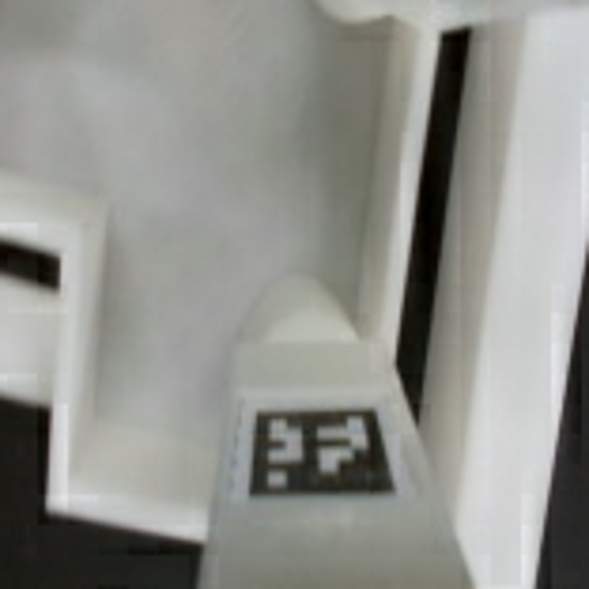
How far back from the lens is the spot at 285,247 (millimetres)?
around 150 millimetres
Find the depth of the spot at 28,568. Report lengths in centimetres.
around 15.5 centimetres
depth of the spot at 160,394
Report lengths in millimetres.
around 151 millimetres
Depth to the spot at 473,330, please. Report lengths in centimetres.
around 13.4 centimetres
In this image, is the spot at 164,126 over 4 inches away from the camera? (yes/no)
yes
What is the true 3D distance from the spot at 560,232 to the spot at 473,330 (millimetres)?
around 21 millimetres
